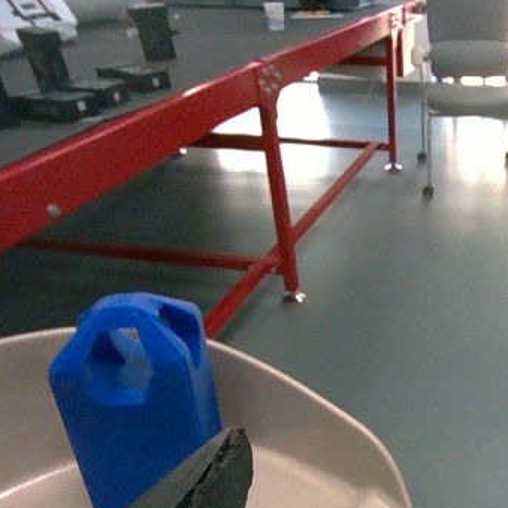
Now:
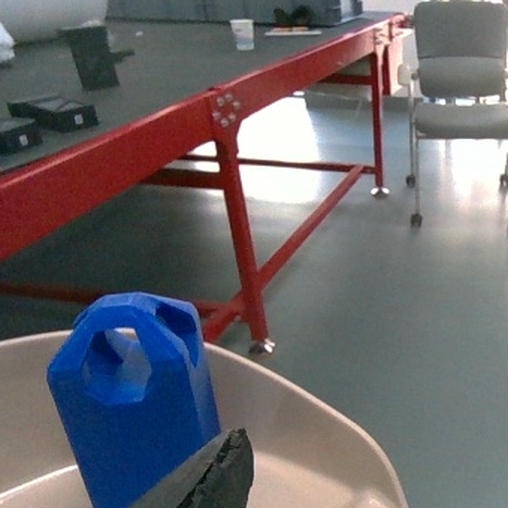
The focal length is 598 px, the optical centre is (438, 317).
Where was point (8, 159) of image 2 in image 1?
[105, 111]
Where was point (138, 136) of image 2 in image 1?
[203, 97]
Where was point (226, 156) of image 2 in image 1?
[268, 121]
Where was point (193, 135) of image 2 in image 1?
[241, 101]
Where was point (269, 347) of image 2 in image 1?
[300, 297]
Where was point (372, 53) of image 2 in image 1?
[388, 36]
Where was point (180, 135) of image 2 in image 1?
[234, 98]
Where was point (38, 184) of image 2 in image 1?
[134, 130]
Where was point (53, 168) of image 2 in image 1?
[144, 118]
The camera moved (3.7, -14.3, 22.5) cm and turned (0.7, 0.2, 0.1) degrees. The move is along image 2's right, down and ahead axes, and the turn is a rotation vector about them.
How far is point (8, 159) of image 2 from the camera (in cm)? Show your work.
Same point in image 1: (105, 111)
Lens distortion: too large to triangulate
Depth by eye ≈ 98.7 cm
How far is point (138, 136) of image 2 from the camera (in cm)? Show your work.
Same point in image 1: (203, 97)
Lens distortion: small
Without the rotation = (203, 97) rotated by (-0.7, -0.2, -0.1) degrees = (201, 105)
Disparity in x = 201 − 138 = 63 px
Pixels from centre = 201 − 438 = -237 px
Depth = (focal length × move right − pixels from centre × move ahead) / disparity = (598 × 3.7 − (-237) × 22.5) / 63 = (2212.6 − (-5332.5)) / 63 = 7545.1 / 63 = 119.8 cm
